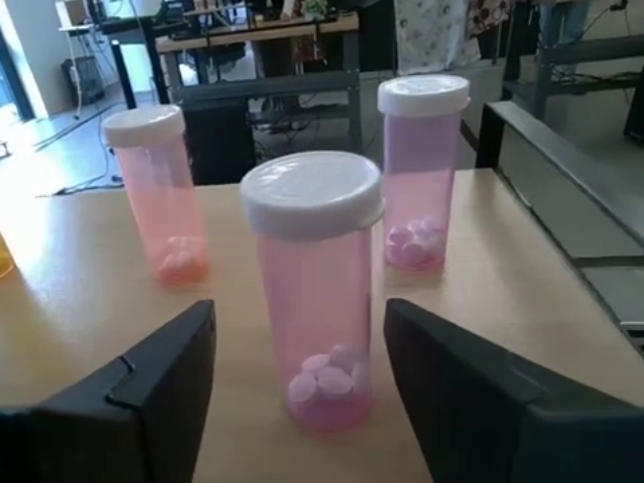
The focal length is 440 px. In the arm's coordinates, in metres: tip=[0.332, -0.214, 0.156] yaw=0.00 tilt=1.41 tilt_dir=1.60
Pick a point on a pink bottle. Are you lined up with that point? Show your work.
Pink bottle: at (314, 290)
Spot straight below the gripper: (308, 315)
Error right in the picture ≈ 0.003 m
Error up in the picture ≈ -0.017 m, ignoring height (the point only appears above the landing spot because of the viewpoint)
Picture right, in the arm's axes = (cos(yaw), sin(yaw)) = (cos(0.00), sin(0.00)) = (1.000, 0.000)
Picture up, in the arm's axes = (-sin(yaw), cos(yaw)) = (0.000, 1.000)
Move = error right · picture right + error up · picture up = 0.003 · (1.000, 0.000) + (-0.017) · (0.000, 1.000) = (0.003, -0.017) m
Target = tip + move = (0.332, -0.214) + (0.003, -0.017) = (0.335, -0.231) m
Length of the move = √(0.003² + (-0.017)²) = 0.017 m
Lined up (within 0.02 m)? 0.017 < 0.02, so yes
